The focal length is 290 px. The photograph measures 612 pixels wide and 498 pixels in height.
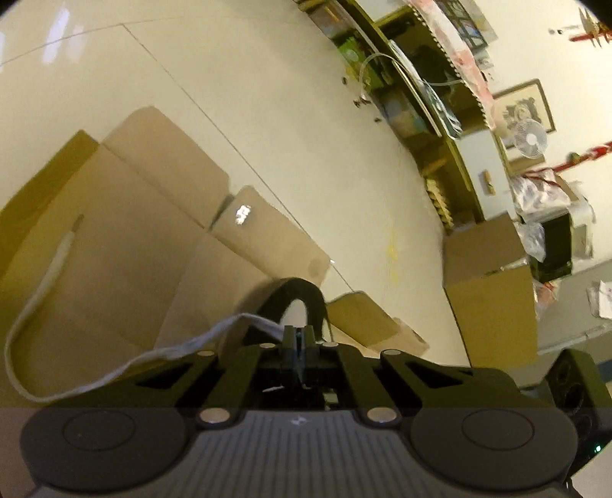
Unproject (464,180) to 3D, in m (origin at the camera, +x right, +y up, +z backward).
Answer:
(0.728, 0.369, -1.055)

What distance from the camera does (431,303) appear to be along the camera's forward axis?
749 millimetres

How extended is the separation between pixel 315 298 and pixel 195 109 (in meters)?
0.254

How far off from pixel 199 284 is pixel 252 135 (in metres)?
0.226

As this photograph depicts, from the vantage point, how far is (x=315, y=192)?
0.428 m

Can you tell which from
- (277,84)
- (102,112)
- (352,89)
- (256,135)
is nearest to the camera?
(102,112)

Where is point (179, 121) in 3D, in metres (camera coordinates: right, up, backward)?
(-0.129, 0.155, -0.262)

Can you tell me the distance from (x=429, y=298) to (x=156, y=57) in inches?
32.20

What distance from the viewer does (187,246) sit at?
0.763 feet

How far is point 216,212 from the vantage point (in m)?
0.262

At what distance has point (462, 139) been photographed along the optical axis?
0.941m

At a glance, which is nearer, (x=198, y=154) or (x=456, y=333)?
(x=198, y=154)

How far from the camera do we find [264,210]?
28.8 cm

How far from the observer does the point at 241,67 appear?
379 mm

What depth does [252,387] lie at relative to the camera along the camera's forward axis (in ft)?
0.263

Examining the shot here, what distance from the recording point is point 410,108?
3.262 ft

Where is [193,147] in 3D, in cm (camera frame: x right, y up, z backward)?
(-10.2, 11.5, -24.8)

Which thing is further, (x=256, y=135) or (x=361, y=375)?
(x=256, y=135)

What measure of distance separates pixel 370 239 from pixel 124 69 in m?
0.486

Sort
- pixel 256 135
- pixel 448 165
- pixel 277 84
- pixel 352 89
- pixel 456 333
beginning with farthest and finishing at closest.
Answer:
pixel 448 165 → pixel 456 333 → pixel 352 89 → pixel 277 84 → pixel 256 135

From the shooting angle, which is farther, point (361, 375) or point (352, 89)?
point (352, 89)

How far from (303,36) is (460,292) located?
1004mm

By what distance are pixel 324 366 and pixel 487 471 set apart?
77 millimetres
